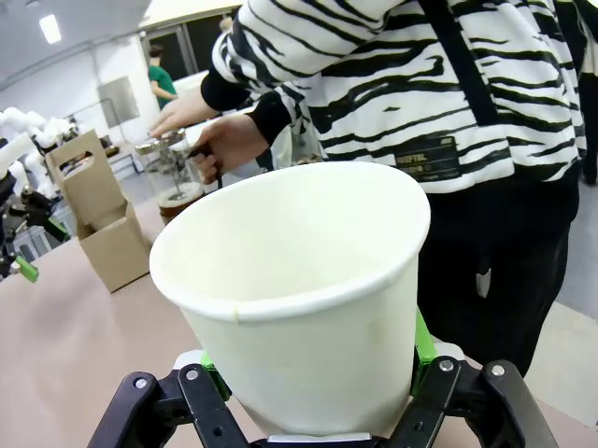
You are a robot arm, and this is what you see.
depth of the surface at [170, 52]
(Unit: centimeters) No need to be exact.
550
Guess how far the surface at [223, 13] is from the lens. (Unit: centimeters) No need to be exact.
564
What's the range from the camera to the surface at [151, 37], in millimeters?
5171
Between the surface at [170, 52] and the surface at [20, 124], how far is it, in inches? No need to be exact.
188
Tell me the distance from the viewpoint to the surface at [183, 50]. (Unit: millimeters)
5620
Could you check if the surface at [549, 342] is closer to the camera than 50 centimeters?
No.
